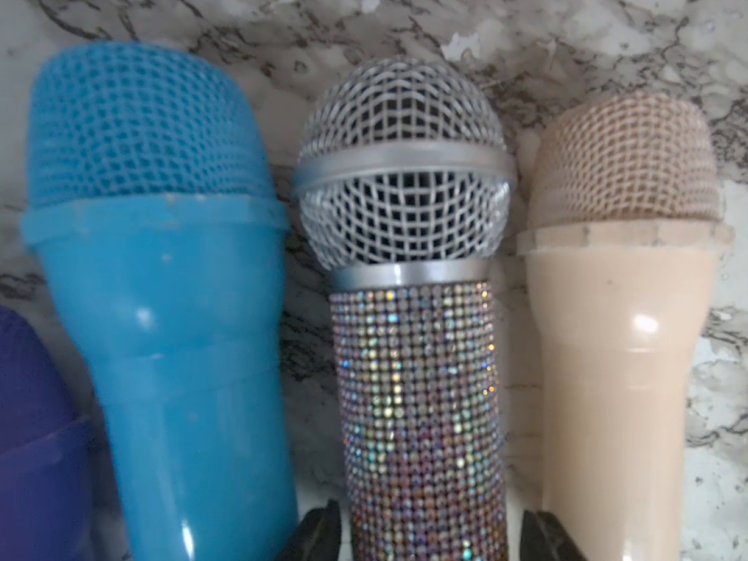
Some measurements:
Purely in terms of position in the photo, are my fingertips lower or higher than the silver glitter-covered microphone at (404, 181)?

lower

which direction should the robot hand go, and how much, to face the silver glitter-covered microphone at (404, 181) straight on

0.5 centimetres left and 7.1 centimetres up

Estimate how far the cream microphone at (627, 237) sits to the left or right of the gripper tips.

4.2 centimetres right

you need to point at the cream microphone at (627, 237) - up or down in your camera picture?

up

